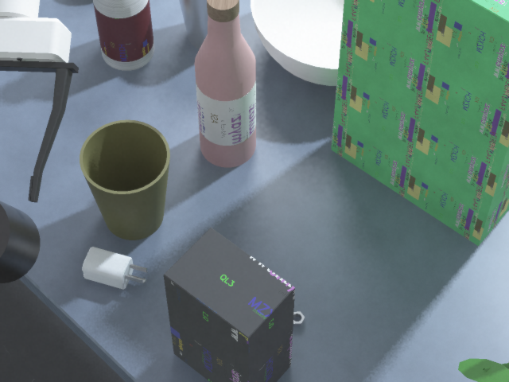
When you look at this picture and think about how far things are from the camera, which would you say is nearer, the box at (x=229, y=313) or the plug at (x=110, y=268)?
1: the box 2: the plug
1: the box

Could you tell me the width of the cup at (x=127, y=169)?
1: 36 millimeters 2: 81 millimeters 3: 54 millimeters
2: 81 millimeters

What depth does the camera see the bottle at (x=226, y=88) at?
1: 343 millimeters 2: 633 millimeters 3: 1168 millimeters 4: 2155 millimeters
3: 1168 millimeters

How far is the cup at (x=127, y=169) from where the picture was taken?
1: 1234 millimeters 2: 2377 millimeters
1: 1234 millimeters

From the image, estimate how long the cup at (x=127, y=169) really is.
1: 296 millimeters 2: 190 millimeters 3: 122 millimeters 4: 462 millimeters
3: 122 millimeters

